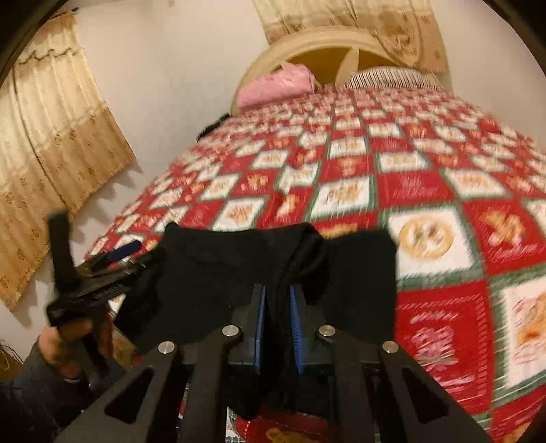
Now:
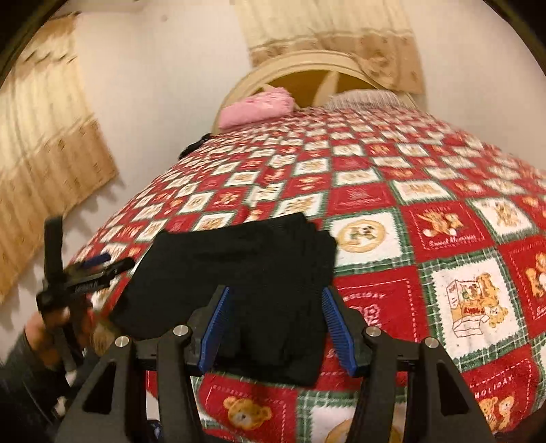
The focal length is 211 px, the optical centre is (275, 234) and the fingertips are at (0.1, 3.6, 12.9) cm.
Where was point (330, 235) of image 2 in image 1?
[389, 234]
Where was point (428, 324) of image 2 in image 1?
[495, 351]
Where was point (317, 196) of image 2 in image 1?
[363, 183]
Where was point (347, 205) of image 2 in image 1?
[402, 196]
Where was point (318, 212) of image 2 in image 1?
[370, 203]
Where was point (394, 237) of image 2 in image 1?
[462, 241]
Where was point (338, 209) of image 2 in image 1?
[393, 200]
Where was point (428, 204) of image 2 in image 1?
[487, 202]
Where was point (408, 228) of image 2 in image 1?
[475, 231]
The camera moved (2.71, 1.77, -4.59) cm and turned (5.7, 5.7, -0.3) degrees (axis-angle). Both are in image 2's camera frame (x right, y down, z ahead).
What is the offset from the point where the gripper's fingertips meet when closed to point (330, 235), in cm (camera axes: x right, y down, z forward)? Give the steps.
In image 1: (389, 234)
Lens distortion: too large to triangulate
Estimated depth ≈ 21.4 cm
Right of the camera = (x - centre x) * depth / focal length = (330 - 275) * 21.4 / 211 = 5.6 cm
Down from the camera = (y - centre y) * depth / focal length = (235 - 234) * 21.4 / 211 = 0.1 cm
From the fingertips = (right, down, depth) - fingertips = (5.6, 0.1, 21.4) - (0.1, 3.6, 12.9) = (5.5, -3.5, 8.5) cm
Between the fingers? no
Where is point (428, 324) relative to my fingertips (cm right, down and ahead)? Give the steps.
In image 1: (495, 351)
Lens distortion: too large to triangulate
Estimated depth ≈ 11.0 cm
Right of the camera ≈ 10.8 cm
Down from the camera ≈ 6.4 cm
From the fingertips = (right, down, depth) - fingertips = (10.8, 6.4, 11.0) - (0.1, 3.6, 12.9) = (10.7, 2.8, -1.9) cm
Between the fingers? no
